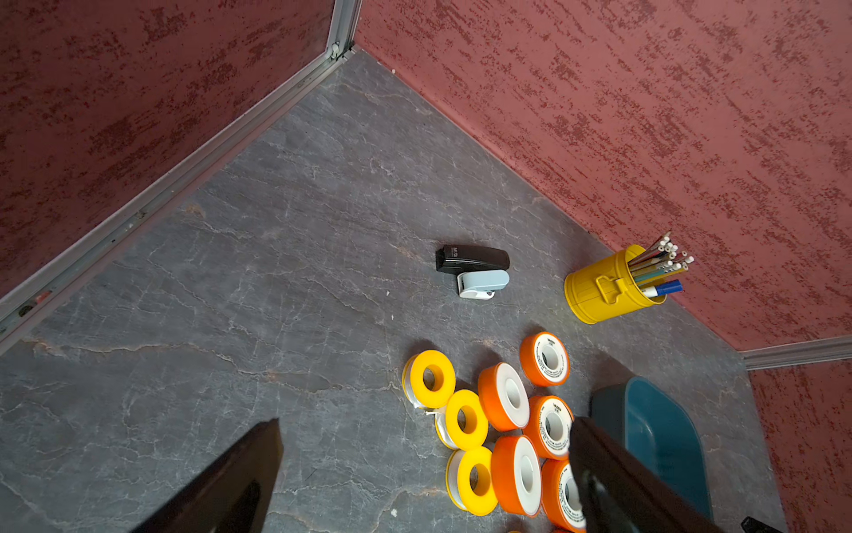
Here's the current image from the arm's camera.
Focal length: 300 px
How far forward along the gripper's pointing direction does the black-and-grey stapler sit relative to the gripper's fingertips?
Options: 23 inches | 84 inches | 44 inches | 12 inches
12 inches
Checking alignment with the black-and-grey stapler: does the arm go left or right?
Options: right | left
right
